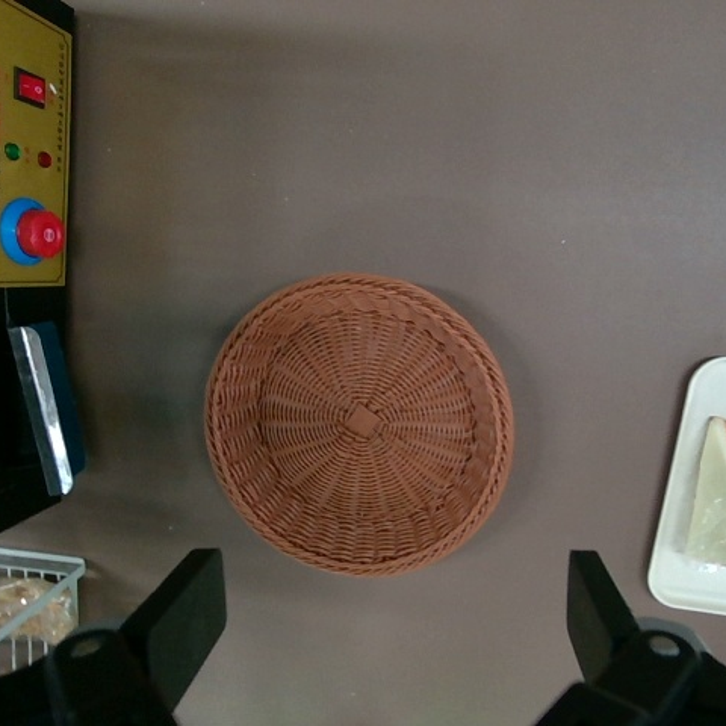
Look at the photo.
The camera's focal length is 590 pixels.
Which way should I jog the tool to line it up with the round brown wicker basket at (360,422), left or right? left
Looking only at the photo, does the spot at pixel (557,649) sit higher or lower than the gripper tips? lower
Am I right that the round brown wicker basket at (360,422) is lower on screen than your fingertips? no
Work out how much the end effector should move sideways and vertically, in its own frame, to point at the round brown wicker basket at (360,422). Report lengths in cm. left 6.9 centimeters, down 6.9 centimeters
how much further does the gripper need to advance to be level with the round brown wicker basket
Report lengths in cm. roughly 41.6 centimeters
